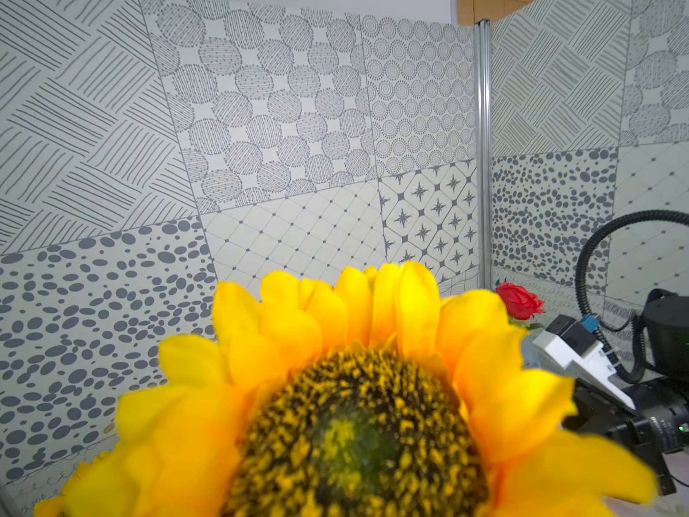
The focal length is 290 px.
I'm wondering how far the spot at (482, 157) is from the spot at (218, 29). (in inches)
29.3 in or so.
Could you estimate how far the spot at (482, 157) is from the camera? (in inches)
Somewhere near 34.3 in.
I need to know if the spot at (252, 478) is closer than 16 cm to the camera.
Yes
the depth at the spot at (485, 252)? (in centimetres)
Depth: 95.8 cm.
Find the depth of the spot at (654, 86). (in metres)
Close to 0.514 m.
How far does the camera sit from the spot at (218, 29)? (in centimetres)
That's 52.2 cm.
